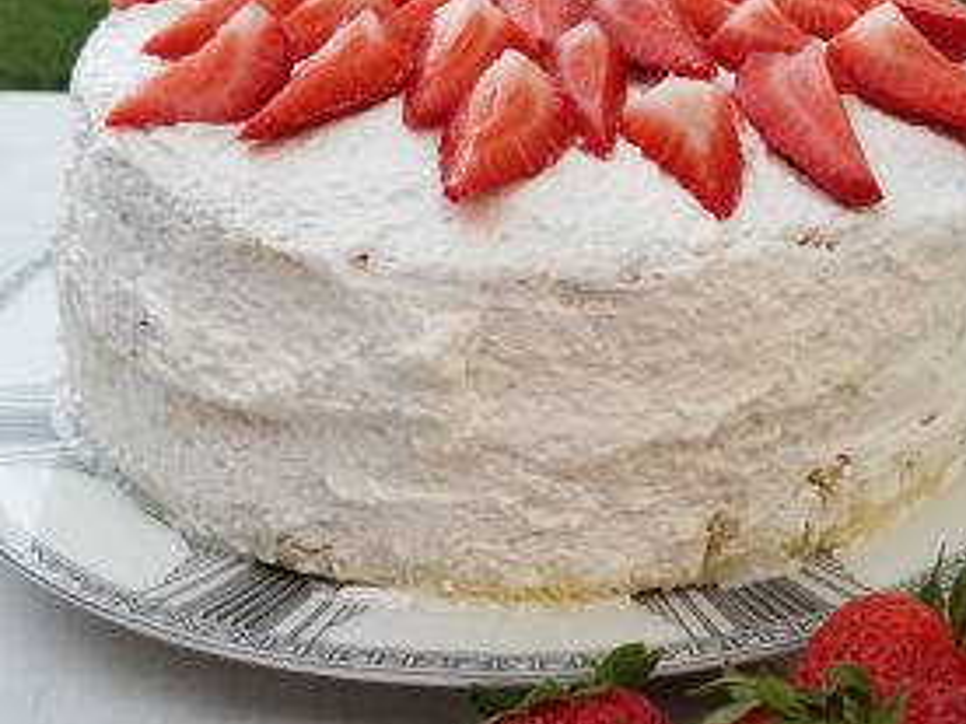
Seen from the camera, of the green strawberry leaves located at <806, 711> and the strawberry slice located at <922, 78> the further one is the strawberry slice.
